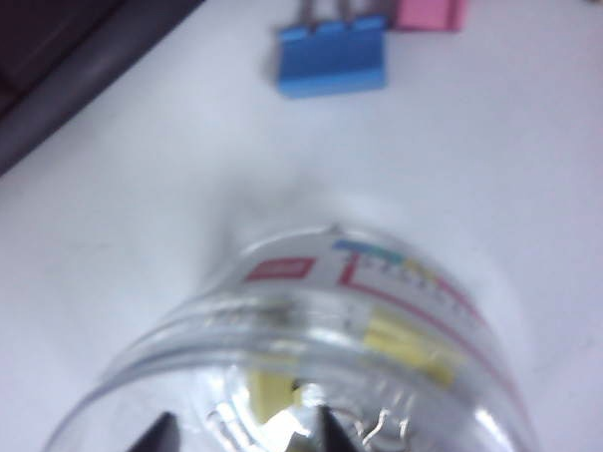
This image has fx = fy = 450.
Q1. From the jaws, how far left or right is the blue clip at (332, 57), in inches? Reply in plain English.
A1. Measured sideways from the fingers, the position of the blue clip at (332, 57) is 0.7 inches right.

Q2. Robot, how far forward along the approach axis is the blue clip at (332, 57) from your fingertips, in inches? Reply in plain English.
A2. In the gripper's forward direction, the gap from the tips to the blue clip at (332, 57) measures 1.8 inches.

